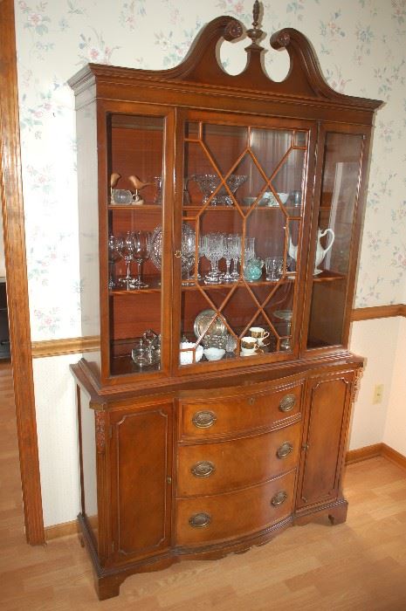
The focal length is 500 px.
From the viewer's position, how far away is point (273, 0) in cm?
207

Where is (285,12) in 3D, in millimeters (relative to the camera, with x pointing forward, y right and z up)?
(2102, 348, 1241)

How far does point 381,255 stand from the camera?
2650 millimetres

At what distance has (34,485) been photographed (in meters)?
2.15

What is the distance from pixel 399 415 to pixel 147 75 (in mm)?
2334

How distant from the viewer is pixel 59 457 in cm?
219

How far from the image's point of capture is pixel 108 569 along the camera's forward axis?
6.30ft

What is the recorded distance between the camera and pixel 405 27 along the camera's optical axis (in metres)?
2.39

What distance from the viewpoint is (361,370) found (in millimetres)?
2248

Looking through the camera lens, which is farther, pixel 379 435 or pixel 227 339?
pixel 379 435

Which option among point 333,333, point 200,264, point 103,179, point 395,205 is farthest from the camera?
point 395,205

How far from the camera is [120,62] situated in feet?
6.11

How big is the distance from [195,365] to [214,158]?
0.76 metres

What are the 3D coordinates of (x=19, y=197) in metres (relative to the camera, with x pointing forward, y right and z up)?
(1.82, -0.67, 0.40)

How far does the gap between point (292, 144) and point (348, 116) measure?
27 cm

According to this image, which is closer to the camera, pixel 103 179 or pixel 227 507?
pixel 103 179

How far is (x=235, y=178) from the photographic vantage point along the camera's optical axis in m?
1.81

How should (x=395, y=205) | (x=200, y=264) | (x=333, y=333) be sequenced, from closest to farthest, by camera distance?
(x=200, y=264) → (x=333, y=333) → (x=395, y=205)

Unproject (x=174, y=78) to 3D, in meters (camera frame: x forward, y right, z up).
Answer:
(1.59, -0.09, 0.73)

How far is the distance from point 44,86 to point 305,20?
46.1 inches

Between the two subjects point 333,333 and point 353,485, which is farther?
point 353,485

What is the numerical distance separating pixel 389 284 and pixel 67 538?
2077 mm

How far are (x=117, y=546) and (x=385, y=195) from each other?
2.07 meters
